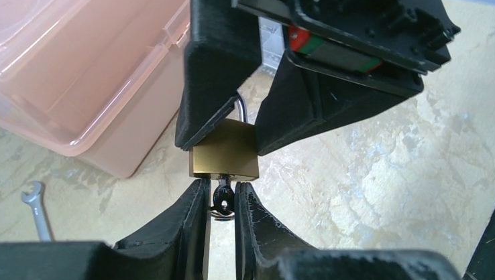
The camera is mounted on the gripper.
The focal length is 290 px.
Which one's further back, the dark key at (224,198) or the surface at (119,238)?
surface at (119,238)
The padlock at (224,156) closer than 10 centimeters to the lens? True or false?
false
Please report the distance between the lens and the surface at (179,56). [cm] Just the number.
38.6
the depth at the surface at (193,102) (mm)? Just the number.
101
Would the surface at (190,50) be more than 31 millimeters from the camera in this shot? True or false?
true
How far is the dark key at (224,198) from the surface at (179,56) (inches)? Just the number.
12.0
